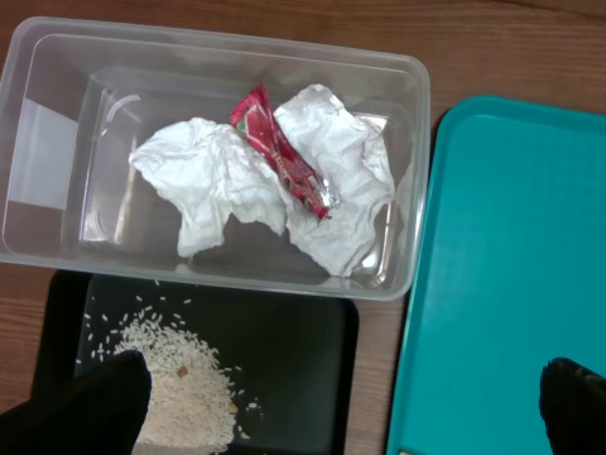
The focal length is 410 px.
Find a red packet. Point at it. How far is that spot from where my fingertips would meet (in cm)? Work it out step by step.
Where the fingertips would meet: pixel (343, 374), depth ≈ 9.5 cm
Red packet: pixel (254, 124), depth ≈ 36.3 cm
Forward = object depth - fingertip depth = 36.3 - 9.5 = 26.8 cm
Right of the fingertips ≈ -8.1 cm
Down from the fingertips ≈ -12.6 cm
Straight-line distance = sqrt(forward^2 + right^2 + down^2) = sqrt(26.8^2 + (-8.1)^2 + (-12.6)^2) = 30.7 cm
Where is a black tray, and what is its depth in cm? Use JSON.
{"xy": [283, 335], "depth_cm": 39.2}
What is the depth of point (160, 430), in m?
0.377
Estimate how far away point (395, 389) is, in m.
0.381
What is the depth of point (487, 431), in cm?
39.0
